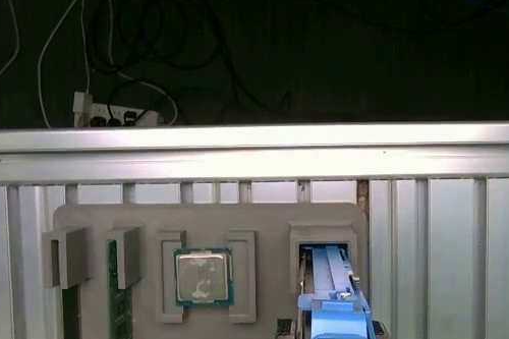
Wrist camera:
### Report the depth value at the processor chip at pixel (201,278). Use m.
about 0.257 meters

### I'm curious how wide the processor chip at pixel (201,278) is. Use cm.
about 3.6 centimeters

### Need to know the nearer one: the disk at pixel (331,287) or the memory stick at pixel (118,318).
the disk

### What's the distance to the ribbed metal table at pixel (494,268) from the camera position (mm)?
about 279 millimeters

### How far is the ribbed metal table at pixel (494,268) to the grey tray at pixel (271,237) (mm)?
about 156 millimeters

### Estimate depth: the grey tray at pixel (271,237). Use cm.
about 26.7 centimeters

